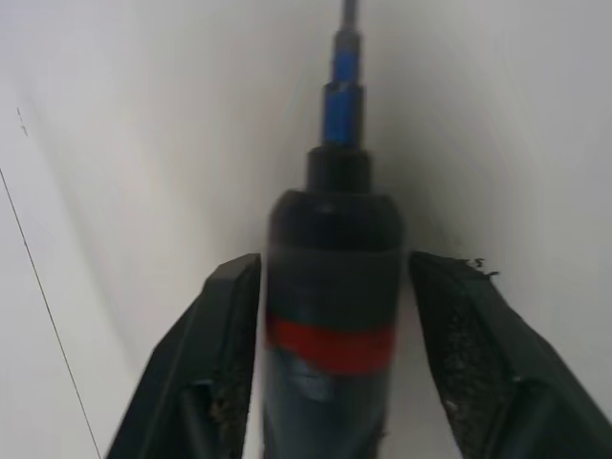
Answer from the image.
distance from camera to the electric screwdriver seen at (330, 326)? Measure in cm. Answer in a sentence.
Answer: The camera is separated from the electric screwdriver seen at (330, 326) by 8.3 centimetres.
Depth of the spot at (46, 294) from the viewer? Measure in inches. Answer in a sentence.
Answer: Measured from the camera, the spot at (46, 294) is 6.7 inches away.
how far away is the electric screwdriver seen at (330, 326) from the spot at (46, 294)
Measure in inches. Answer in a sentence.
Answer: The direct distance between the spot at (46, 294) and the electric screwdriver seen at (330, 326) works out to 5.9 inches.
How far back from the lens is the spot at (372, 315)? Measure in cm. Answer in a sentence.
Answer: The camera is separated from the spot at (372, 315) by 8.3 centimetres.
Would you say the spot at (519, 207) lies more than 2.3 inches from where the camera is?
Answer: yes
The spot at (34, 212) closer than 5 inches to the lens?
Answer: no
